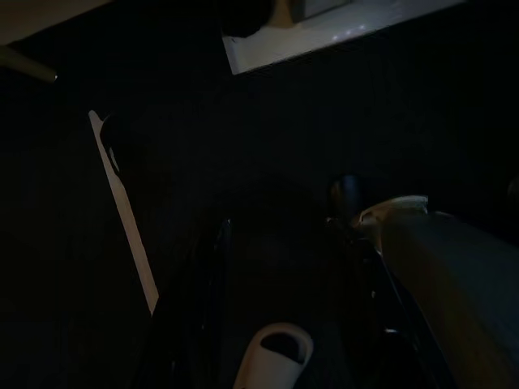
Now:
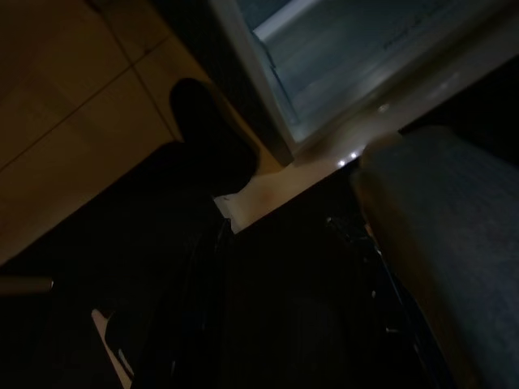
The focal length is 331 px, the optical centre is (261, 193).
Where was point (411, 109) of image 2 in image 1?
out of view
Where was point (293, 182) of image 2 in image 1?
[296, 42]
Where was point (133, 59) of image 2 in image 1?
out of view
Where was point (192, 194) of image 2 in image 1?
[203, 28]
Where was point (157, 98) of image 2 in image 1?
out of view
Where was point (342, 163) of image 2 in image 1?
[345, 37]
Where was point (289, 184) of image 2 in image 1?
[293, 43]
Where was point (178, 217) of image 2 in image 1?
[186, 46]
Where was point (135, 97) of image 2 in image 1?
out of view
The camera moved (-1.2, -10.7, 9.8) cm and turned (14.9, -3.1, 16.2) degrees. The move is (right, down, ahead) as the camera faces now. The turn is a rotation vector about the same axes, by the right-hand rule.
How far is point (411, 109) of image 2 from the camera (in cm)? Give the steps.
Same point in image 1: out of view, so can't triangulate
Depth ≈ 53.0 cm
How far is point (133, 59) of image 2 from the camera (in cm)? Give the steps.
Same point in image 1: out of view, so can't triangulate
Depth ≈ 64.0 cm
